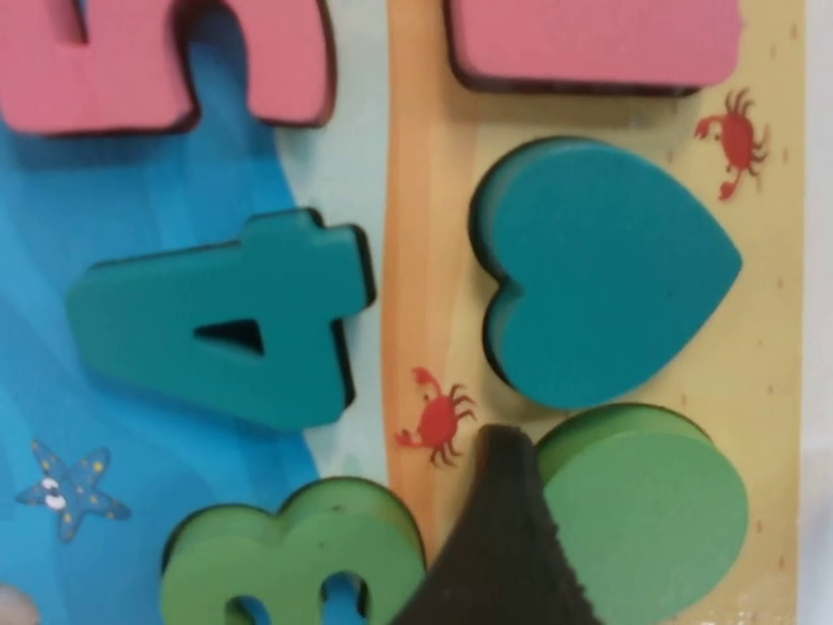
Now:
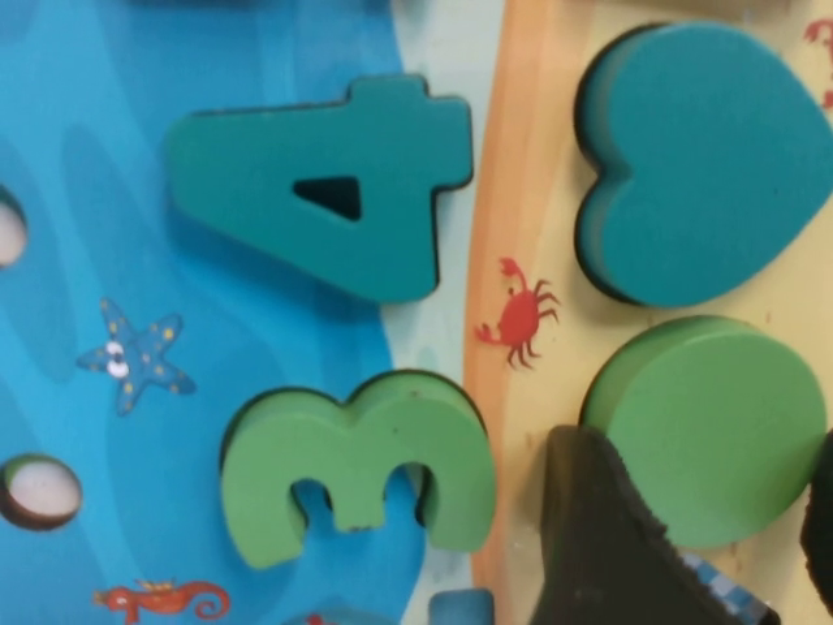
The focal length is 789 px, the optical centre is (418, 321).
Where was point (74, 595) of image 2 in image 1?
out of view
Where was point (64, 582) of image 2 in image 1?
out of view
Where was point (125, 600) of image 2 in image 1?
out of view
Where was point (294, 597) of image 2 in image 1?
out of view
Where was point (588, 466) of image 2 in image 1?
on the gripper
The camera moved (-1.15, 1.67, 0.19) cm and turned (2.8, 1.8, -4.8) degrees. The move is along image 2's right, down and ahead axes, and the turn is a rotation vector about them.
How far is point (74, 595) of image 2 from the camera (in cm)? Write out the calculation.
Match in image 1: out of view, so can't triangulate
Depth ≈ 12.5 cm
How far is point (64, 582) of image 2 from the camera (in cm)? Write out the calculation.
Match in image 1: out of view, so can't triangulate
Depth ≈ 12.5 cm
